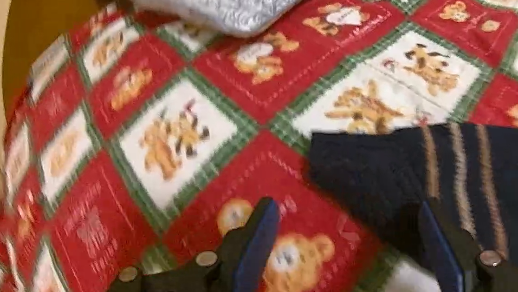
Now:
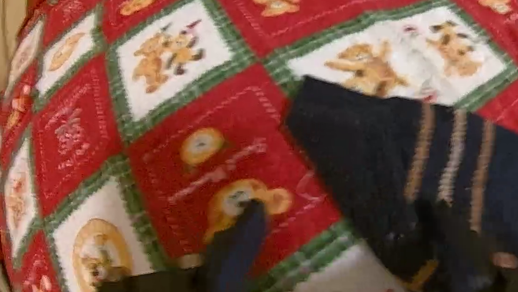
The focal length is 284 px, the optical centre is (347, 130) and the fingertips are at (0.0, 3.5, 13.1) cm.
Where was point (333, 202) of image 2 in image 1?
[372, 235]
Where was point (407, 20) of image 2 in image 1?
[384, 54]
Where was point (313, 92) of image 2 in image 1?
[323, 145]
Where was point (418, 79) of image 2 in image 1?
[410, 107]
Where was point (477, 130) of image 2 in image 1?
[473, 136]
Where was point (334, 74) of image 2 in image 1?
[336, 123]
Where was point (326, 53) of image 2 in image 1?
[323, 105]
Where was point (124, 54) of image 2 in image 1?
[128, 147]
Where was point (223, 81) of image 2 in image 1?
[238, 154]
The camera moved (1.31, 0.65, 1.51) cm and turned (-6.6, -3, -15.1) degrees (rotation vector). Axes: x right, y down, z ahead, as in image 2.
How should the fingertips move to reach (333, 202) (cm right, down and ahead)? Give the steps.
Match in image 1: (372, 235)
Lens distortion: small
Corrected for the turn = (372, 235) rotated by (6.6, 3, 15.1) degrees = (363, 204)
Shift in x = 363 - 333 = 30 px
Pixels from centre = 363 - 347 = 16 px
Depth = (focal length · move right - pixels from centre · move ahead) / shift = (284 · 1.31 - 16 · 1.51) / 30 = (372.04 - 24.16) / 30 = 347.88 / 30 = 11.6 cm
Right of the camera = (x - centre x) · depth / focal length = (333 - 347) · 11.6 / 284 = -0.6 cm
Down from the camera = (y - centre y) · depth / focal length = (202 - 130) · 11.6 / 284 = 2.9 cm
From the fingertips = (right, down, depth) - fingertips = (-0.6, 2.9, 11.6) - (0.0, 3.5, 13.1) = (-0.6, -0.6, -1.5) cm
Between the fingers? yes
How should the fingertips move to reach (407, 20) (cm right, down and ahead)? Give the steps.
Match in image 1: (384, 54)
Lens distortion: too large to triangulate
Estimated depth ≈ 18.4 cm
Right of the camera ≈ 4.2 cm
Down from the camera ≈ -7.6 cm
From the fingertips = (right, down, depth) - fingertips = (4.2, -7.6, 18.4) - (0.0, 3.5, 13.1) = (4.2, -11.1, 5.3) cm
Between the fingers? no
